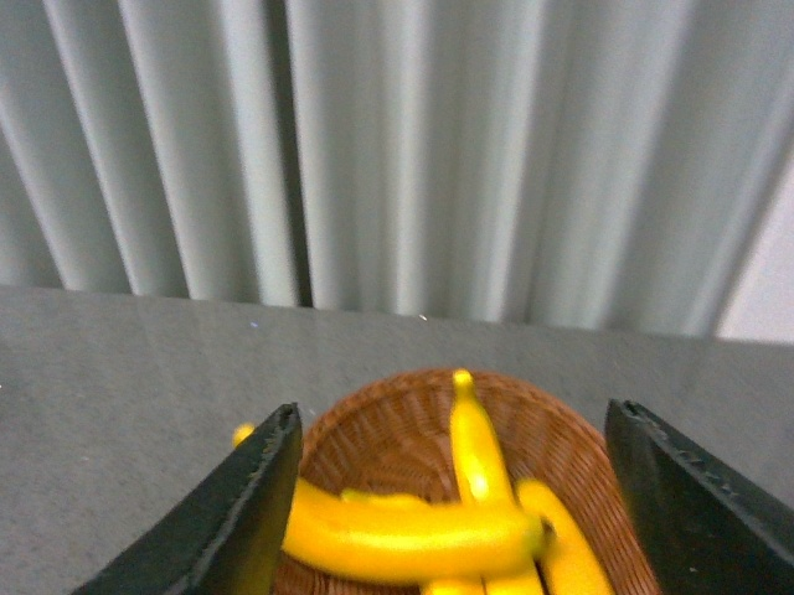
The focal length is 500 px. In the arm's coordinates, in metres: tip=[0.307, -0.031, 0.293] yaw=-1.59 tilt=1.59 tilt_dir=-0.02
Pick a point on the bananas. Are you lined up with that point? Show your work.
Bananas: at (472, 513)
Spot straight below the gripper: below the image
Gap right in the image: about 0.038 m
Gap up in the image: about 0.137 m
Image right, in the arm's axes = (cos(yaw), sin(yaw)) = (cos(-1.59), sin(-1.59)) = (-0.019, -1.000)
Image up, in the arm's axes = (-sin(yaw), cos(yaw)) = (1.000, -0.019)
Move = gap right * image right + gap up * image up = 0.038 * (-0.019, -1.000) + 0.137 * (1.000, -0.019) = (0.136, -0.041) m
Goal = tip + move = (0.307, -0.031) + (0.136, -0.041) = (0.443, -0.072) m
Length of the move = sqrt(0.136^2 + (-0.041)^2) = 0.142 m
Lined up (within 0.02 m)? 0.142 >= 0.02, so no
